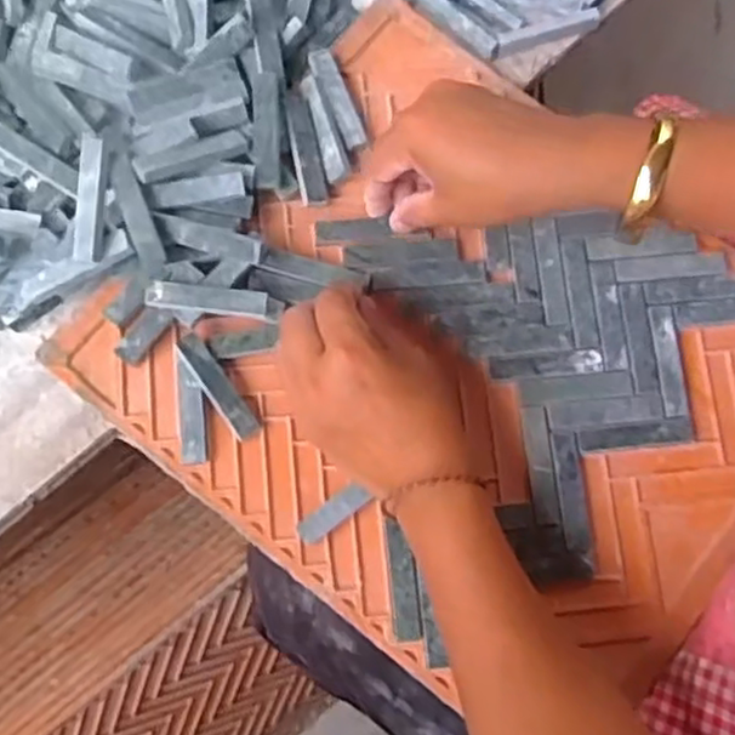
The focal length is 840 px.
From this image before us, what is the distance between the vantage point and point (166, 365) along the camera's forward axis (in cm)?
45.6

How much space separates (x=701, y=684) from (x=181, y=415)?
0.290 m

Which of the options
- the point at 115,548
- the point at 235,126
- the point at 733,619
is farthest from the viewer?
the point at 115,548

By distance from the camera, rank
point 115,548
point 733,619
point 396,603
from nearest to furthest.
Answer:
point 733,619 < point 396,603 < point 115,548

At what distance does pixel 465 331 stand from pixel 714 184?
0.149 meters

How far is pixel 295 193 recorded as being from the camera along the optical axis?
47.6cm

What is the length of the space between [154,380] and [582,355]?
0.760 feet

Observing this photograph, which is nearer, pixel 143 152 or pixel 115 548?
pixel 143 152

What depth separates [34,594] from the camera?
605mm

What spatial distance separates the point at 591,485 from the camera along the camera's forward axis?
442mm

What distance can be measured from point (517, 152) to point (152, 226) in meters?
0.192

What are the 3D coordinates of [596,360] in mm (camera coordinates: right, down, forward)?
(125, -4, 454)

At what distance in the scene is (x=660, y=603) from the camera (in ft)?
1.393

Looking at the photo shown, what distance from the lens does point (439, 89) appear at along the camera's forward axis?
40.3cm

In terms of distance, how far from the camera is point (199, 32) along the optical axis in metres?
0.479

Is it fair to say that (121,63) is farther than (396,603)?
Yes

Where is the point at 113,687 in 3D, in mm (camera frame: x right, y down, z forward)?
(-175, 222, 587)

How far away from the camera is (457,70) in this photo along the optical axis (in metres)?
0.495

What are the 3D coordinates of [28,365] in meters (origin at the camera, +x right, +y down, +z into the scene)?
(-0.187, -0.001, 0.476)

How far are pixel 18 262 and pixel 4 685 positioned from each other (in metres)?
0.301

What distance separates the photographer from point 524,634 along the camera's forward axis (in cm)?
35.5

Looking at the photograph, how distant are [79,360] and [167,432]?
2.41 inches
